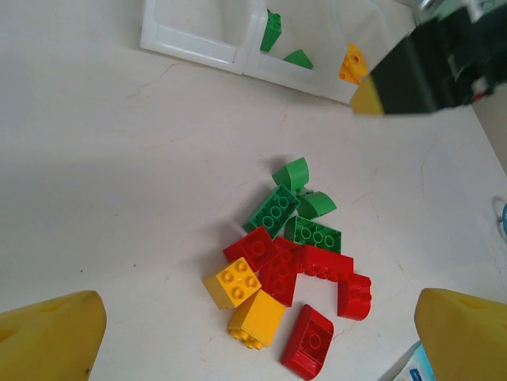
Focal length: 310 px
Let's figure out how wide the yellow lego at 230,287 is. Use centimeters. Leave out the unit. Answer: 3.1
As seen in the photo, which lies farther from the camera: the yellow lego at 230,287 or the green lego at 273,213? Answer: green lego
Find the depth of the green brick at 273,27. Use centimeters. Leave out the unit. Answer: 41.1
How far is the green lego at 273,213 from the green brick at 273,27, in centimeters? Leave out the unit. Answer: 25.3
